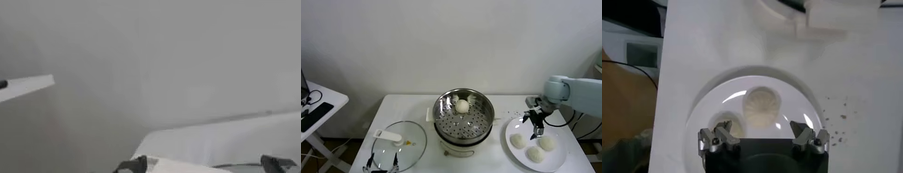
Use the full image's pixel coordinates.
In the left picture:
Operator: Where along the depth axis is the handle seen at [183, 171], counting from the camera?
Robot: 0.35 meters
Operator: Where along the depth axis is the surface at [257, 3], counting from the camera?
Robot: 0.65 meters
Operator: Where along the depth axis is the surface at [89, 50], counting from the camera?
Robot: 0.78 meters
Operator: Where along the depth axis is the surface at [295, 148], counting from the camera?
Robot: 0.49 meters
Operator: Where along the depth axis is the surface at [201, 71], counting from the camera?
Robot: 0.71 meters
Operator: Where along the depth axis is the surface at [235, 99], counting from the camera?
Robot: 0.70 meters
